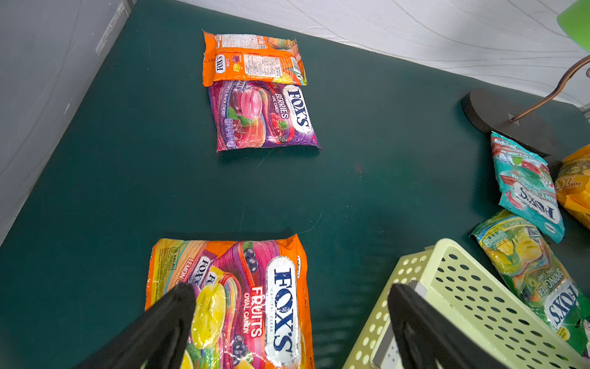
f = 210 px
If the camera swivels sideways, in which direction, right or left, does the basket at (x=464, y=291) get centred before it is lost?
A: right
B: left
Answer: A
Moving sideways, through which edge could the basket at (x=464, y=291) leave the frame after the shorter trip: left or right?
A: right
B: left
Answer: A
